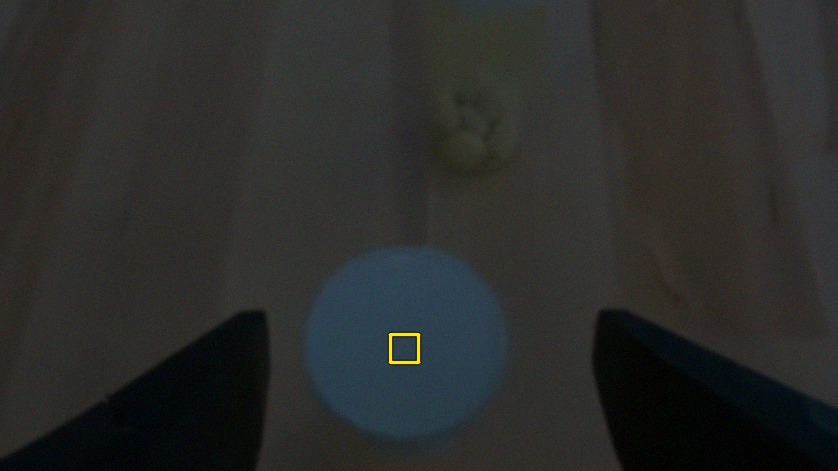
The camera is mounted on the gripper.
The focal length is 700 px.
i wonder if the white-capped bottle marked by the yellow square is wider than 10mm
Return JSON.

{"value": true}

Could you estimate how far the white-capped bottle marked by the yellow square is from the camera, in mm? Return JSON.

{"value_mm": 91}

